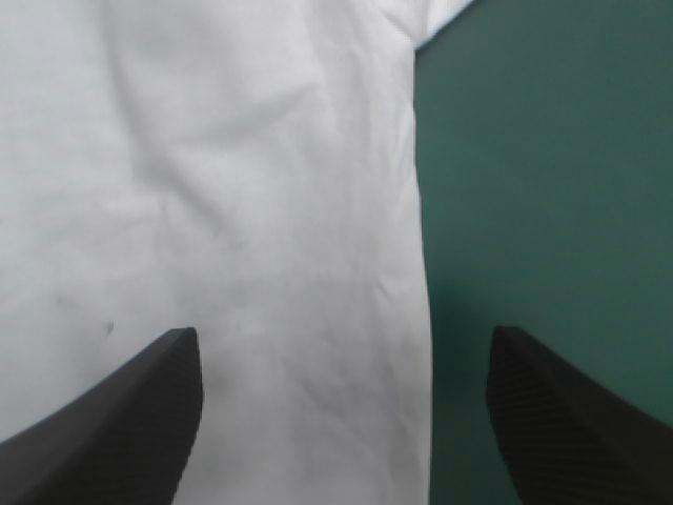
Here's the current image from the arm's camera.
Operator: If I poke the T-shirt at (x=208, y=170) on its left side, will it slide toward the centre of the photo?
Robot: Yes.
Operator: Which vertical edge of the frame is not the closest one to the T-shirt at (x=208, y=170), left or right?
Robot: Right.
